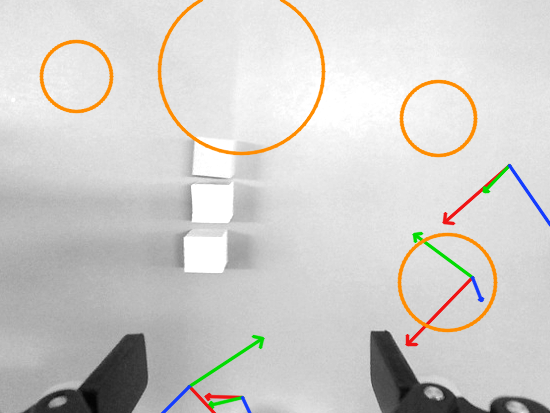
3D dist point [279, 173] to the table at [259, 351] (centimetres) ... 34.3
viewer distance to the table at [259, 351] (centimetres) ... 73.0
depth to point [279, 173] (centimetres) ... 66.6
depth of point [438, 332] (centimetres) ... 71.9
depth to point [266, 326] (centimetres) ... 72.1
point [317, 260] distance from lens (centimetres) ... 69.5
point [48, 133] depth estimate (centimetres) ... 65.6
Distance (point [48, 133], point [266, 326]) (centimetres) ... 51.7
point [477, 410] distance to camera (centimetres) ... 10.4
